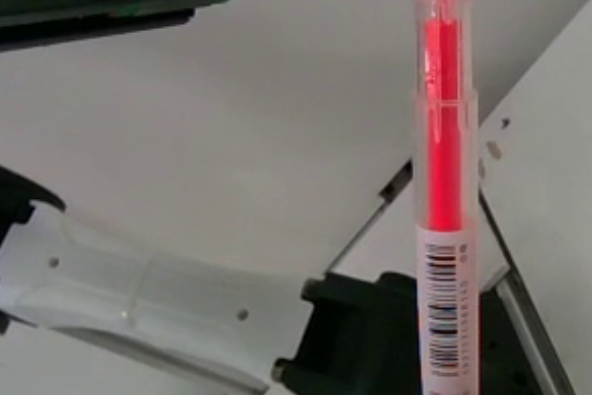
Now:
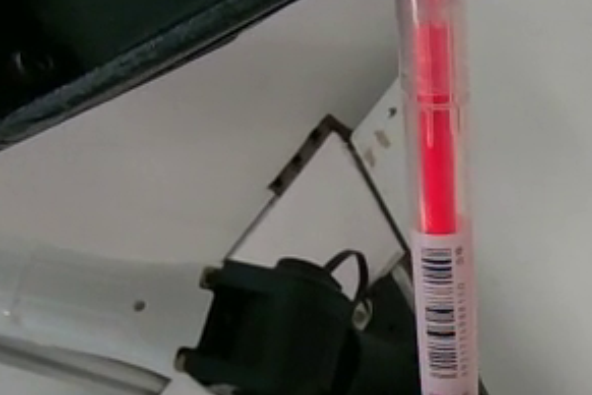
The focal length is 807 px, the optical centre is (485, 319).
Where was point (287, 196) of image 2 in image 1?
[394, 206]
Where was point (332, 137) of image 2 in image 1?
hidden
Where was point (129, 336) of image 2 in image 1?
[232, 345]
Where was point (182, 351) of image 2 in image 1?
[279, 362]
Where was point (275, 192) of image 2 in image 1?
[385, 199]
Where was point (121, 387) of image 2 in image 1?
[228, 384]
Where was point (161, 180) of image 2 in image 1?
[277, 183]
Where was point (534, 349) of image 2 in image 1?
out of view
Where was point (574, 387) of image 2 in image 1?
out of view
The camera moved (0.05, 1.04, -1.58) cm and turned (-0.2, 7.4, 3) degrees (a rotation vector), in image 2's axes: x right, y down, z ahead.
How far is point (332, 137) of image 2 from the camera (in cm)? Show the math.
Same point in image 1: hidden, so can't triangulate
Depth by eye: about 71.7 cm
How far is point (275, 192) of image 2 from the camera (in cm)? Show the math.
Same point in image 1: (385, 199)
Lens distortion: small
Without the rotation = (385, 199) rotated by (0.2, -7.4, -3) degrees = (270, 201)
Shift in y = 201 - 192 = 9 px, too small to triangulate
Depth by eye: about 75.8 cm
